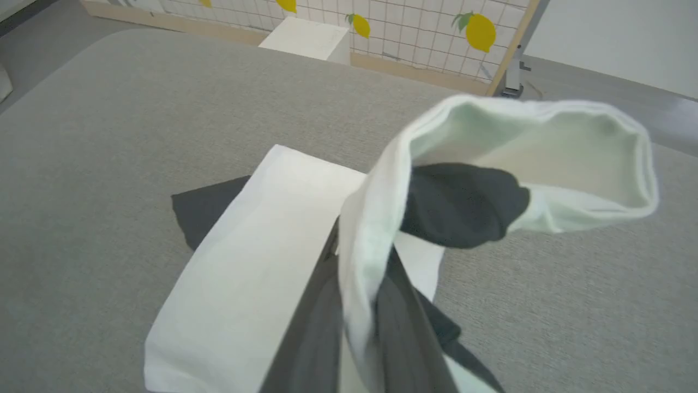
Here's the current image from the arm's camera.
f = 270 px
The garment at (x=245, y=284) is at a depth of 21.9 cm.
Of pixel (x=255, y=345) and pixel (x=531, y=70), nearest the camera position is pixel (x=255, y=345).
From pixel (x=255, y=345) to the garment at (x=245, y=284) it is 4.7 cm.
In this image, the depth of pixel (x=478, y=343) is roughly 19.5 cm.
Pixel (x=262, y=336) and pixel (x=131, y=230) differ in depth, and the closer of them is pixel (x=262, y=336).
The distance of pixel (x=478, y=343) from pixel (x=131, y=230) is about 31.5 cm.
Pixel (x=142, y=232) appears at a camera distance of 24.7 cm.
